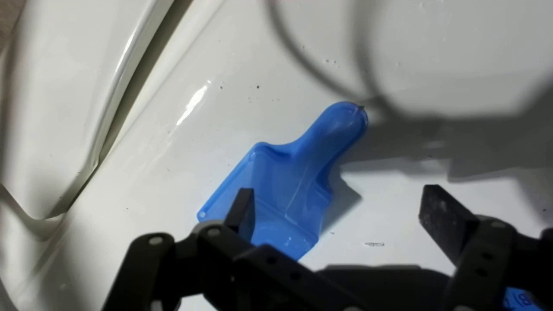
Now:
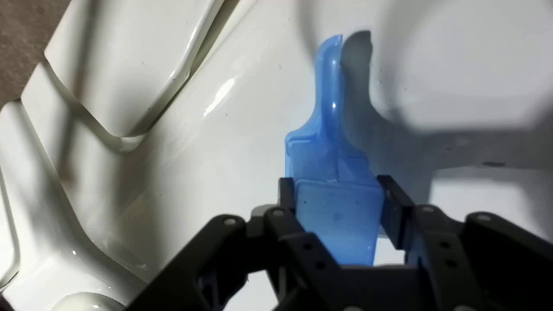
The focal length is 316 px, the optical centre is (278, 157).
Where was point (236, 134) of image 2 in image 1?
[139, 224]
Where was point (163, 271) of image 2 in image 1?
on the gripper
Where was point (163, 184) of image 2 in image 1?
[81, 266]
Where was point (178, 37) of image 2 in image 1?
[78, 136]
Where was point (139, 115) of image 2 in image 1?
[54, 202]
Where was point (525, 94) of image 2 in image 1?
[388, 186]
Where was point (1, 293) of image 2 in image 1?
out of view
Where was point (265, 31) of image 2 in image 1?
[149, 139]
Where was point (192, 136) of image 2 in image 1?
[100, 226]
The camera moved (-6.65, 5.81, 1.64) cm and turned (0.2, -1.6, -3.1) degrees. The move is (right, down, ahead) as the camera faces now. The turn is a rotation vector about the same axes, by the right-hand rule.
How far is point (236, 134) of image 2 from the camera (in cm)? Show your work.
In image 1: (139, 224)
Lens distortion: small
With the camera's turn undone = (139, 224) rotated by (-0.2, 1.6, 3.1) degrees = (146, 217)
Disparity in x = 146 - 236 = -90 px
Pixels from centre = 146 - 278 = -132 px
Depth = (focal length * move right - pixels from centre * move ahead) / disparity = (316 * (-6.65) - (-132) * 1.64) / (-90) = (-2101.4 - (-216.48)) / (-90) = -1884.92 / (-90) = 20.9 cm
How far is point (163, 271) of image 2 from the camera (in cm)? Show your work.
In image 1: it moves with the camera, so can't triangulate
Estimated depth ~ 9.3 cm
